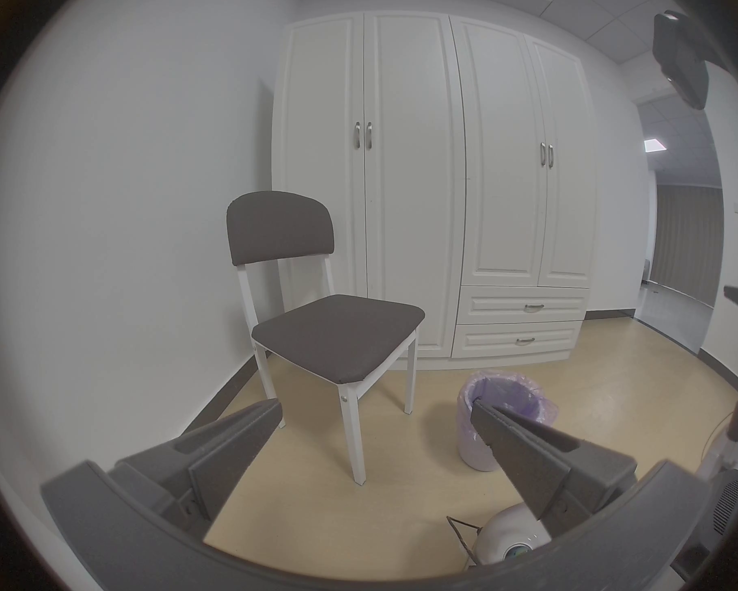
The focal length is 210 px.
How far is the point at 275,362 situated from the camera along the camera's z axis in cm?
109.3

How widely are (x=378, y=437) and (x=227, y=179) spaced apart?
122.0 centimetres

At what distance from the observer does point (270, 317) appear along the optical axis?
115.2 cm

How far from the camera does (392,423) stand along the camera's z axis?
0.705 m

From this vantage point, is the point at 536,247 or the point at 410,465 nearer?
the point at 410,465

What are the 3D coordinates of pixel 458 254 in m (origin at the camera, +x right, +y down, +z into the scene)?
(0.366, -0.170, 0.817)

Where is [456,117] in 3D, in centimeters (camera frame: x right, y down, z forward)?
(34.0, -71.1, 64.7)

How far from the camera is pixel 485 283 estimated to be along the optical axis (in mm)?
842

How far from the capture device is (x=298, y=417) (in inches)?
28.80

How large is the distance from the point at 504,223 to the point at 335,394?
103.6 cm

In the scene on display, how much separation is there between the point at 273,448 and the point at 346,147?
113.8 cm

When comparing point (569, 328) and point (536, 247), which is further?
point (569, 328)

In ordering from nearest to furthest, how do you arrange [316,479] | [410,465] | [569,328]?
1. [316,479]
2. [410,465]
3. [569,328]

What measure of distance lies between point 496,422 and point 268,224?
0.637 m

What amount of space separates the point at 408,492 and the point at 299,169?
1.186 m

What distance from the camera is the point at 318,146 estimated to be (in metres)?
0.730

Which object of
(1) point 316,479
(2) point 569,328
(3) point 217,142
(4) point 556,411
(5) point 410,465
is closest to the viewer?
(4) point 556,411

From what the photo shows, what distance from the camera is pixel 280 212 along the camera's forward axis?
1.896ft

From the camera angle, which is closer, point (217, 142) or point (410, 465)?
point (410, 465)

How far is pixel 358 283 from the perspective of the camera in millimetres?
892

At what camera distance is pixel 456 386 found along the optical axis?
2.881 ft

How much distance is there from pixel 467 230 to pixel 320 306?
0.640 m

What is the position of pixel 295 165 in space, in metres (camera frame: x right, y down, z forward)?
(-0.305, -0.531, 0.761)
